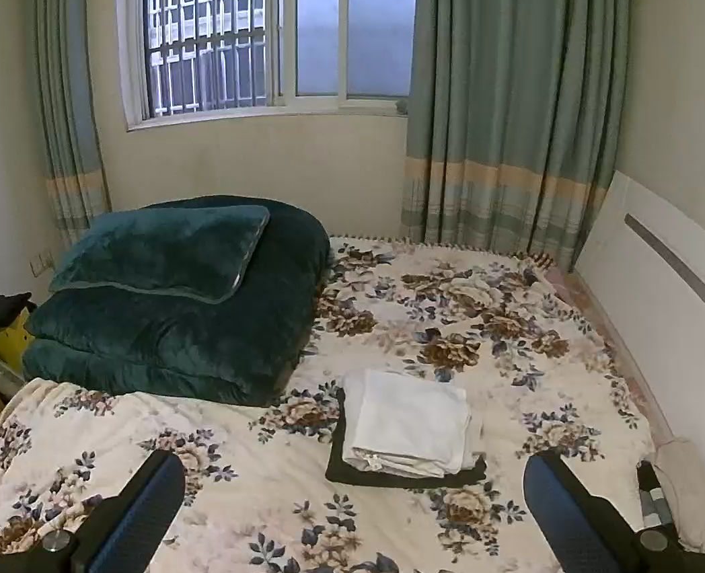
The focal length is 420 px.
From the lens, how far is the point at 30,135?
1505 millimetres

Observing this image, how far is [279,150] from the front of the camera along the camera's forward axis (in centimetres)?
170.5

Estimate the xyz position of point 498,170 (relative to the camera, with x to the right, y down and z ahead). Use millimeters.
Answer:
(593, -483, 1563)

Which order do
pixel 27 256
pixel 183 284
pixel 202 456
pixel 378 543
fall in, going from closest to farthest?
pixel 378 543 < pixel 202 456 < pixel 183 284 < pixel 27 256

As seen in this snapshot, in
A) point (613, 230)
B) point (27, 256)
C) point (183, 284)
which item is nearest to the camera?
point (183, 284)

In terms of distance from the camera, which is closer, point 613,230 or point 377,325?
point 377,325

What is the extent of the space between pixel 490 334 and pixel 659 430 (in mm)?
564

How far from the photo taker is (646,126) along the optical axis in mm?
1167

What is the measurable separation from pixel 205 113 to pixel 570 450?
1.960 meters

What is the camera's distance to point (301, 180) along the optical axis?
1756 mm

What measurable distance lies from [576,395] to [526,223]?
93.2 centimetres

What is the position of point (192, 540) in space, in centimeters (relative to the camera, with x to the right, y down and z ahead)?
(-29.2, 44.9, 59.4)

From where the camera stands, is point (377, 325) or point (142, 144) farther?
point (142, 144)

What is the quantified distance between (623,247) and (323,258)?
3.549 feet

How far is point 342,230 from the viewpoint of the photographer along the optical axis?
6.044ft

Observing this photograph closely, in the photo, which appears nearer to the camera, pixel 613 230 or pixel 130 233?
pixel 130 233

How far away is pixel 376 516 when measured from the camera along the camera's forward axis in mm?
674

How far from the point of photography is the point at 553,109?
4.496ft

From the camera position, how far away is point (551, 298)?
1.282m

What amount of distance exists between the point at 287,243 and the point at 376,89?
3.034ft

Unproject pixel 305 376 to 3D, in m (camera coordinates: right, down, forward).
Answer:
(-0.114, 0.218, 0.980)

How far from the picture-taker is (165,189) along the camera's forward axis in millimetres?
1817

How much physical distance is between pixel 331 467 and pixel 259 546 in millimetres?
215
